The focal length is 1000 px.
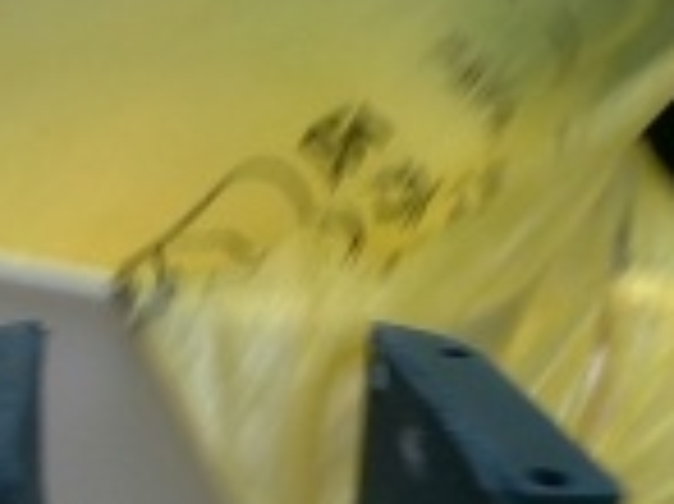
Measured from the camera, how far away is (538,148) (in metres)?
0.150

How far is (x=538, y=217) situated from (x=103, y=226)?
6.6cm

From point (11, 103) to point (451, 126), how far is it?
0.068 meters

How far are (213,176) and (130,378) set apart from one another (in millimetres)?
36

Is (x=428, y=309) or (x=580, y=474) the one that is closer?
(x=580, y=474)

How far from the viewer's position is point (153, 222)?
0.159 metres

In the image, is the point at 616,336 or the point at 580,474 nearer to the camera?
the point at 580,474

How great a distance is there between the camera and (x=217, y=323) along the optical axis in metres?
0.133

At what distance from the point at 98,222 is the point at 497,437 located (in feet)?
0.315

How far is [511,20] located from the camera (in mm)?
149

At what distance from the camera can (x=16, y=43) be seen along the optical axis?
155 mm

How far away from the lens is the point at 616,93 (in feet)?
0.493

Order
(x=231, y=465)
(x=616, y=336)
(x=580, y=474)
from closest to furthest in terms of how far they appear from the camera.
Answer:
(x=580, y=474), (x=231, y=465), (x=616, y=336)

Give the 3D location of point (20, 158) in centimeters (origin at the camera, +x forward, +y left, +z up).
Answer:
(16.0, 5.2, 1.6)

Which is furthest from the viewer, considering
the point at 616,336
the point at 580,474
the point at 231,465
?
the point at 616,336

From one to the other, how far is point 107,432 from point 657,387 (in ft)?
0.245

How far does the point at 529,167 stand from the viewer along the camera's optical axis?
150mm

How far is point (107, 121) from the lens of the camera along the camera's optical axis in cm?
15.7

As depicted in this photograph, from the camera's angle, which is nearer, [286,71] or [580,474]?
[580,474]

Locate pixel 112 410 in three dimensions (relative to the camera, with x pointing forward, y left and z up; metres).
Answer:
(0.138, 0.032, -0.022)

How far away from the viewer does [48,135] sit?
15.8cm

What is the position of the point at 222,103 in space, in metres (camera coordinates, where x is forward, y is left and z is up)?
(0.155, 0.018, 0.023)

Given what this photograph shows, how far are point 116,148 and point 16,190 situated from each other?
19 millimetres
